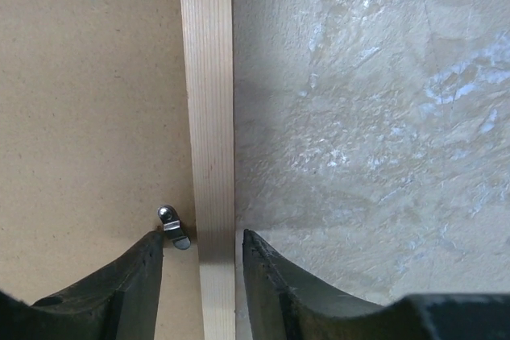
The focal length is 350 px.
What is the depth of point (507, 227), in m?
0.147
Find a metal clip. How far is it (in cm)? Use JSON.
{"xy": [173, 226], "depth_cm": 15.4}
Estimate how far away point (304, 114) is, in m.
0.132
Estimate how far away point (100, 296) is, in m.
0.076
